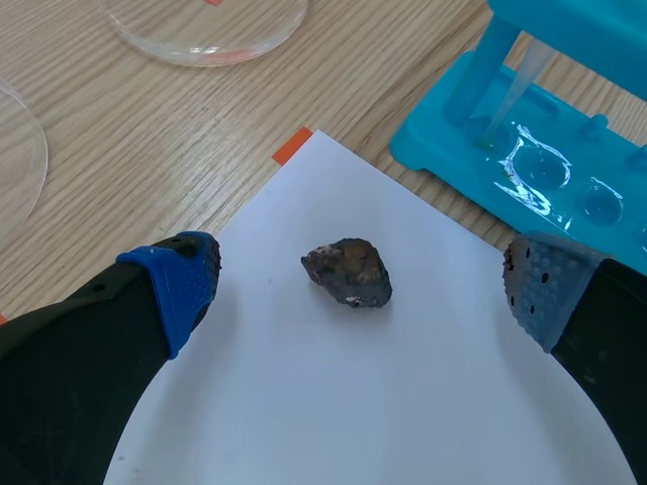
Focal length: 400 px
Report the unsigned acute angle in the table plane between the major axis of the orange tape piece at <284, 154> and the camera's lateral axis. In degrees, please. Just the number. 54
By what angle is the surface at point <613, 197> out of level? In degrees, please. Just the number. 2
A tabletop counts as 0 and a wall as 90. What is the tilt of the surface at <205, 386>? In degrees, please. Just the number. 0
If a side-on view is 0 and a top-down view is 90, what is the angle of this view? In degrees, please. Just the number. 67
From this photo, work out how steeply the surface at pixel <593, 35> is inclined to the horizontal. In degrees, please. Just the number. 85
